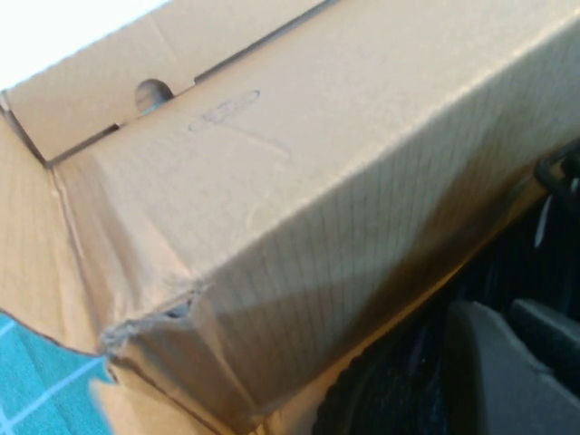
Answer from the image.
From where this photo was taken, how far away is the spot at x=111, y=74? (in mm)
264 millimetres

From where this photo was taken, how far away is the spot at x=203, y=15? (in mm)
272 millimetres

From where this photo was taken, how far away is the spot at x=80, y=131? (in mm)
265 millimetres

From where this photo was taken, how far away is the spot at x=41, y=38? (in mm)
243 millimetres

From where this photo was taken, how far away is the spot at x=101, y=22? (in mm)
253 millimetres

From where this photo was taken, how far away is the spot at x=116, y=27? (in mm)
259 millimetres

